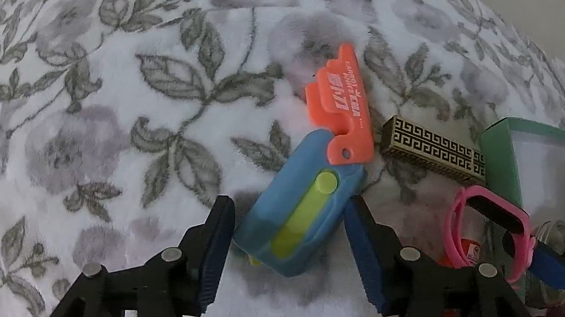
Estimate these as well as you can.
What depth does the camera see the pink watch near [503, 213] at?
Approximately 0.111 m.
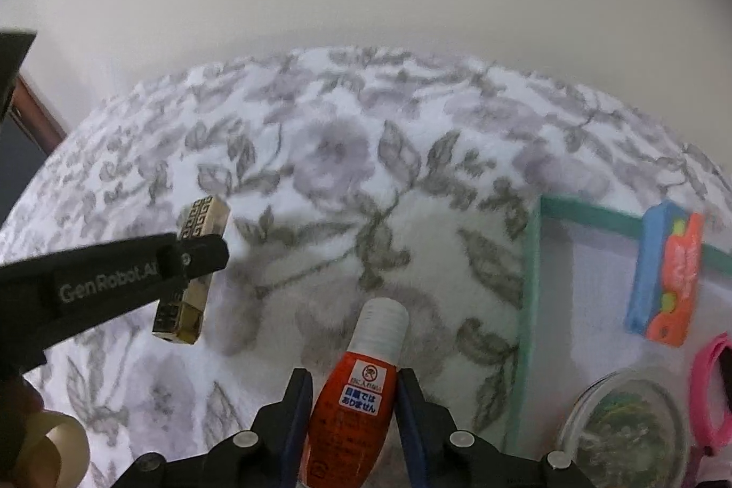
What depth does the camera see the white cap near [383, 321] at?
Approximately 0.129 m.
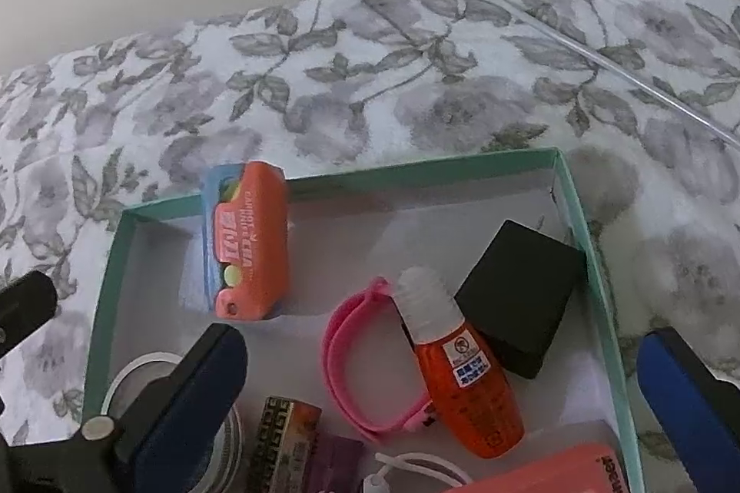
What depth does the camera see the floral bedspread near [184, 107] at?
Approximately 0.297 m.
